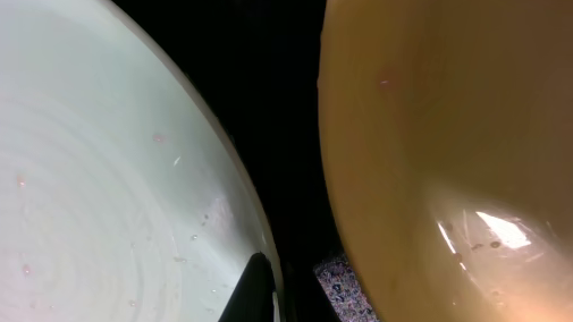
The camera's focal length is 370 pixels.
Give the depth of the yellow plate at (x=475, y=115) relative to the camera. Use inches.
about 3.2 inches
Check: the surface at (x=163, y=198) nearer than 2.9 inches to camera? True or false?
false
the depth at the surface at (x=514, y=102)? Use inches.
about 3.1 inches
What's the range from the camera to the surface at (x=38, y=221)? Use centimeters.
about 12.7 centimeters
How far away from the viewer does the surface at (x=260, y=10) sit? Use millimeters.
about 84 millimeters
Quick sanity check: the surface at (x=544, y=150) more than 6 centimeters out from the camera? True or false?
true
